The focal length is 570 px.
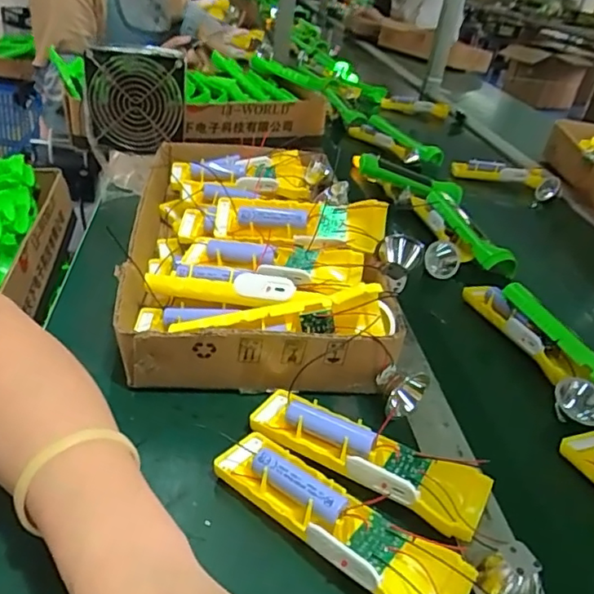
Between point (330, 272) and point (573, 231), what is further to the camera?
point (573, 231)

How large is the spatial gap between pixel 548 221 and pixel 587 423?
603 mm

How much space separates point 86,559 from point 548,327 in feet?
1.492

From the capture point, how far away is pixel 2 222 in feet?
1.961

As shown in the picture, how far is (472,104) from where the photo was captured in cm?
205.8

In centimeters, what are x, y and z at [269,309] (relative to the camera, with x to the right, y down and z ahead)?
(-2.0, 0.9, 42.2)

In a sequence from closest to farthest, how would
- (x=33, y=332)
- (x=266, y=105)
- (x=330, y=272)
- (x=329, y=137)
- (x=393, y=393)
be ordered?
(x=33, y=332), (x=393, y=393), (x=330, y=272), (x=266, y=105), (x=329, y=137)

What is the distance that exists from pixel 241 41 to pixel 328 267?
1.271 m

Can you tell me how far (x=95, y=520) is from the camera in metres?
0.241

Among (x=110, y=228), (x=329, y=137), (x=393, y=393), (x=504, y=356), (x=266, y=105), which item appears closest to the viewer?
(x=393, y=393)

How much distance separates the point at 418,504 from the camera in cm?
35.0

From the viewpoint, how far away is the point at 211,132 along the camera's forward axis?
2.902ft

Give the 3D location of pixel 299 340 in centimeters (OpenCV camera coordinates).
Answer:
(0.2, 3.2, 41.5)

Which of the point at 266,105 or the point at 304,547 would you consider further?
the point at 266,105

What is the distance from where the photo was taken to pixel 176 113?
720 millimetres

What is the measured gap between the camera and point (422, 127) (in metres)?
1.415

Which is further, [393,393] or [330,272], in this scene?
[330,272]

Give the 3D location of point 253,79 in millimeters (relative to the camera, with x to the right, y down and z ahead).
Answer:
(-78, -386, 1013)

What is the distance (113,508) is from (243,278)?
0.245 metres

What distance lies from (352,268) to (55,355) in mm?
265

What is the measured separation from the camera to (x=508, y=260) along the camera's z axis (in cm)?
68.1

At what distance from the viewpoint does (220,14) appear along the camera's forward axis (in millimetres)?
1726

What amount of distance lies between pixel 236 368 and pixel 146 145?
42.1 centimetres
